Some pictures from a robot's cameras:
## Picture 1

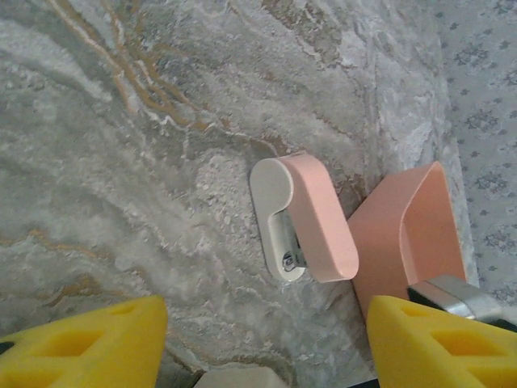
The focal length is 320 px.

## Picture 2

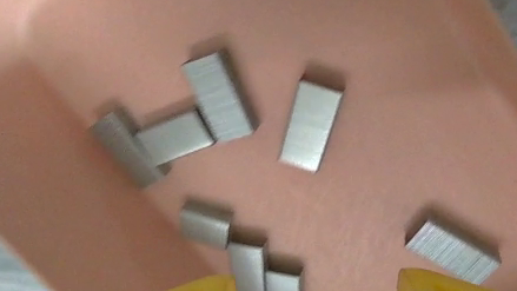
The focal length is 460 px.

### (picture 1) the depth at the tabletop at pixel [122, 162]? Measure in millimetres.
115 millimeters

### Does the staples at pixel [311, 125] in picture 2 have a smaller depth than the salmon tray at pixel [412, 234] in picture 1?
yes

